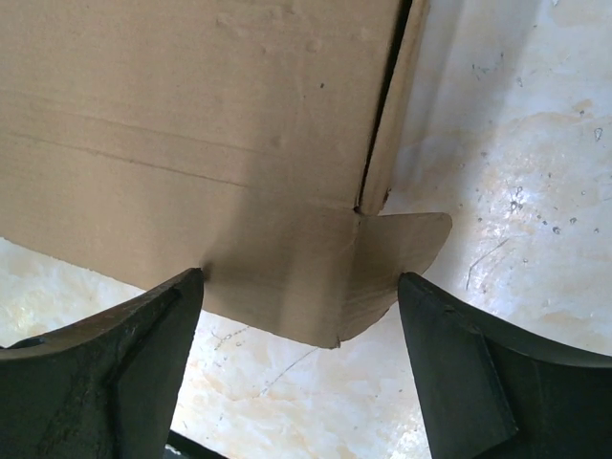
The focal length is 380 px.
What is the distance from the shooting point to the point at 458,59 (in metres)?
0.159

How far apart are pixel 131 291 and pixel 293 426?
0.135 meters

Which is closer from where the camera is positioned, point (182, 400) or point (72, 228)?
point (72, 228)

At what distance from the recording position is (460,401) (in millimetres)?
91

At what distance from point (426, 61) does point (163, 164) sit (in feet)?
0.390

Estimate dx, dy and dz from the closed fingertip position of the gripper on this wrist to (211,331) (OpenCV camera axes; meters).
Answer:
(-0.055, 0.042, 0.085)

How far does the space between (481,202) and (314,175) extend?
91 mm

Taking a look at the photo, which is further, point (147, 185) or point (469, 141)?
point (469, 141)

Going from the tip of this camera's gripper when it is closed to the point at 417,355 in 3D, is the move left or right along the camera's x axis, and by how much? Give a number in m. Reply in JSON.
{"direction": "right", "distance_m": 0.041}

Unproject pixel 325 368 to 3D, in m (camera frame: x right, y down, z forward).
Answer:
(0.011, 0.079, 0.217)

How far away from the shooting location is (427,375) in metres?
0.114

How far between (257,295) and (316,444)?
141 mm

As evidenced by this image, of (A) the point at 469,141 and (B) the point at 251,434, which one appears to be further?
(B) the point at 251,434

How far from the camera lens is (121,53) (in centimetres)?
13.3

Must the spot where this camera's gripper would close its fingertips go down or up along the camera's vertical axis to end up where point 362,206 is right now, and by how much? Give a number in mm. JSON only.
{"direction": "up", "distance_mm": 29}

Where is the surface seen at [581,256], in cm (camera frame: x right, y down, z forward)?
(12.3, 1.1, 16.4)

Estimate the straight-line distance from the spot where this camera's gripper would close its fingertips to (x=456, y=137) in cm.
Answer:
9.7

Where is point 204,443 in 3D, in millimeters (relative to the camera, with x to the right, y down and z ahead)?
(-72, 148, 261)

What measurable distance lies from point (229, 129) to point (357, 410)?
0.175 meters

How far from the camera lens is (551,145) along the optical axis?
6.19 inches

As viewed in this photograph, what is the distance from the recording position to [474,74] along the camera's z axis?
0.159 metres

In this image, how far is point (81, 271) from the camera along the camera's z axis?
25.3cm

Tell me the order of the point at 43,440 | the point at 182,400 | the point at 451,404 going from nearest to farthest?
the point at 43,440
the point at 451,404
the point at 182,400

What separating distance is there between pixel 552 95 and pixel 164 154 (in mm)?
157

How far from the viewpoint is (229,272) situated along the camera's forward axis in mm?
145

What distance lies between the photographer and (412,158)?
175 millimetres

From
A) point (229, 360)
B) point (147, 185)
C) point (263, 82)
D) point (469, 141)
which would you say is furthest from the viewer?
point (229, 360)
